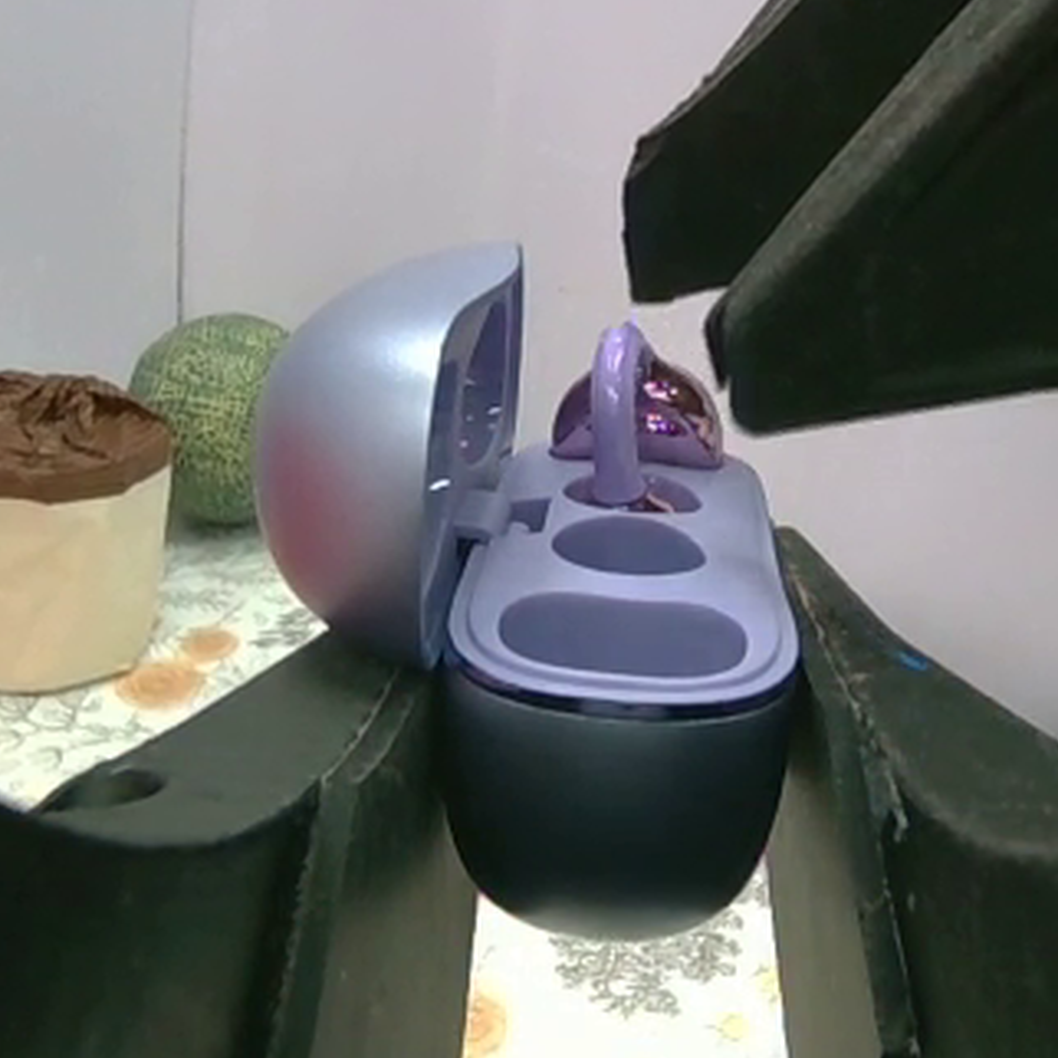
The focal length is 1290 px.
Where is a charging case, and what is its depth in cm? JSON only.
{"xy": [609, 645], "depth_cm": 10.0}
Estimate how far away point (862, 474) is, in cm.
74.9
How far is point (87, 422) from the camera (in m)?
0.59
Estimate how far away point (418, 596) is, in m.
0.09
